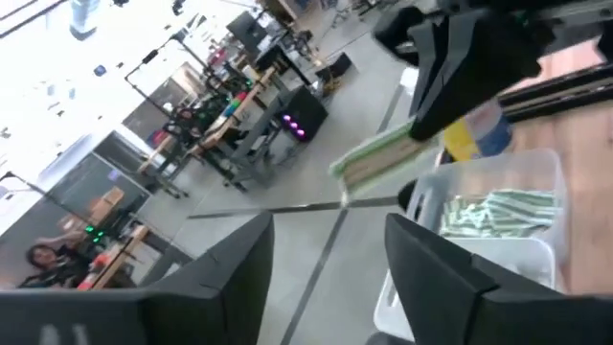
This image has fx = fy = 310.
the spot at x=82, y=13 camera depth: 12.1 ft
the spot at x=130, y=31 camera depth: 13.2 ft
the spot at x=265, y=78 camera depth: 11.9 ft
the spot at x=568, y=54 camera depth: 1.9 ft
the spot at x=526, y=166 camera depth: 1.4 ft
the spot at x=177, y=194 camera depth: 18.0 ft
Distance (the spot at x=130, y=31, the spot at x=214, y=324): 16.4 ft
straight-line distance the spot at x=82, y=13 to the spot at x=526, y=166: 15.9 ft
